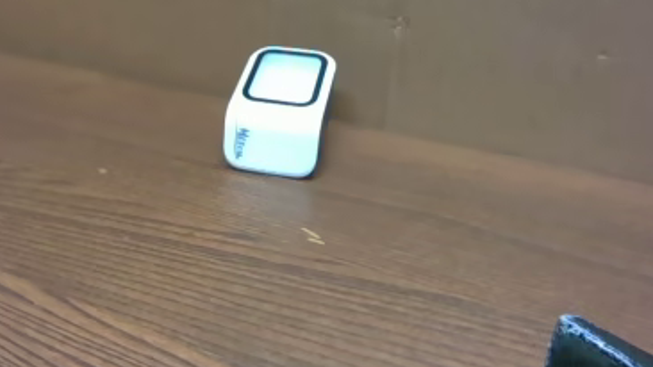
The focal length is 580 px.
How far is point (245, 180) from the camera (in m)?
0.534
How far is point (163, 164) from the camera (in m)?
0.559
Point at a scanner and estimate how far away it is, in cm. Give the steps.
Location: (281, 113)
Edge pixels: (229, 101), (325, 119)
Span in the image = √((325 − 229)² + (119 − 101)²) = 98 px
True span ≈ 9.2 cm
Distance = focal length × true span / span in the image = 580 × 9.2 / 98 = 54.4 cm
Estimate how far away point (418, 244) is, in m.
0.449
